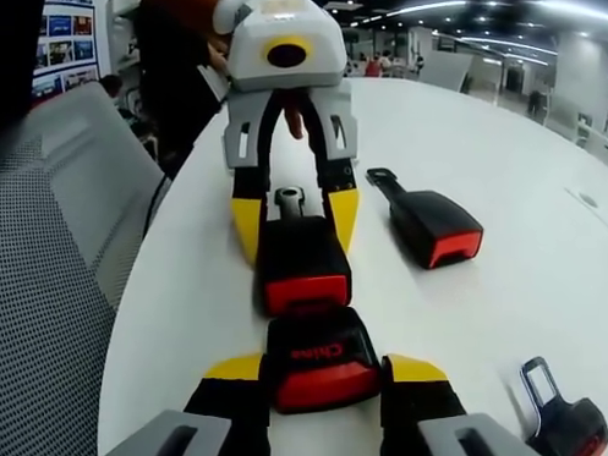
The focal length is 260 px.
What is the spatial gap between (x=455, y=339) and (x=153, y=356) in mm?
188

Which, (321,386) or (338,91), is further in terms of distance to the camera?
(338,91)

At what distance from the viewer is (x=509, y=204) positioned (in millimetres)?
228

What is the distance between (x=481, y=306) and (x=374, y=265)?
8.2 cm

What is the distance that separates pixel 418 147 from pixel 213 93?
3.057 ft

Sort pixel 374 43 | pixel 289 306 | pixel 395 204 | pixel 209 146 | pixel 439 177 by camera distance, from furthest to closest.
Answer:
pixel 374 43, pixel 209 146, pixel 439 177, pixel 395 204, pixel 289 306

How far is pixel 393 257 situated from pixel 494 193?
7.26 inches

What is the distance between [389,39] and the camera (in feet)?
15.594

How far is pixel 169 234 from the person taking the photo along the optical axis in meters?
0.240

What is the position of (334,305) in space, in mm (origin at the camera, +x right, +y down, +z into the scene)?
(16, 41, 134)

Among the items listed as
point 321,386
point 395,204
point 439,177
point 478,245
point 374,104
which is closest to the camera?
point 321,386

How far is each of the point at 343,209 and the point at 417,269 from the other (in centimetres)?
6.9

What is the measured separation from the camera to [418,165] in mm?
312

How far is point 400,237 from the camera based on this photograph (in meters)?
0.200

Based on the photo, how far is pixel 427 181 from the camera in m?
0.276

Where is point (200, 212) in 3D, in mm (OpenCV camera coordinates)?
(-113, -19, 267)

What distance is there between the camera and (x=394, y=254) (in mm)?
185

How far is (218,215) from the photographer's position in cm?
25.6

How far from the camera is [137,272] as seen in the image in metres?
0.198

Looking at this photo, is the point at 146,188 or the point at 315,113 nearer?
the point at 315,113

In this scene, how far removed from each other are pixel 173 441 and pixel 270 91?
0.656 ft

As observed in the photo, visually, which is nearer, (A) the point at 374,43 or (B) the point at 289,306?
(B) the point at 289,306

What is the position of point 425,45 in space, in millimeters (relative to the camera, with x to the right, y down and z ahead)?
(2771, -4433, 4545)
